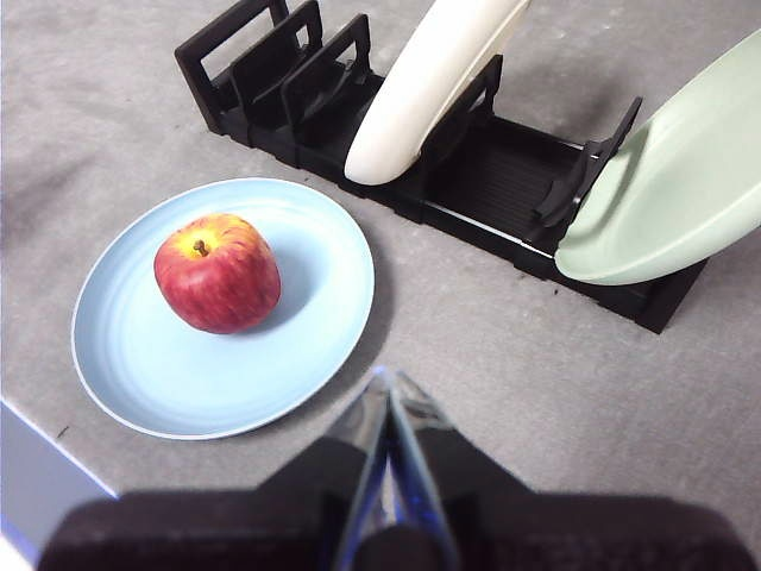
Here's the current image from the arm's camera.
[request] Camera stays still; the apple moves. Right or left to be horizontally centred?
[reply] right
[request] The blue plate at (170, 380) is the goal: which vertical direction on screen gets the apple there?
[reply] down
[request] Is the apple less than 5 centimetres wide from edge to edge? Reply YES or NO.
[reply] NO
